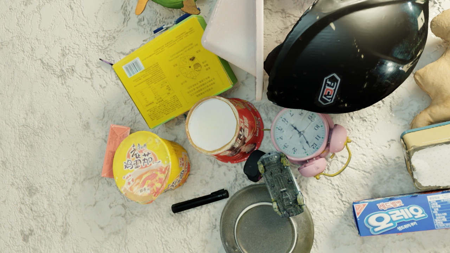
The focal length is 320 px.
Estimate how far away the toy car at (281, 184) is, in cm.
57.0
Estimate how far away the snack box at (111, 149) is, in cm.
73.7
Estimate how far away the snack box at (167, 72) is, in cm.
67.0
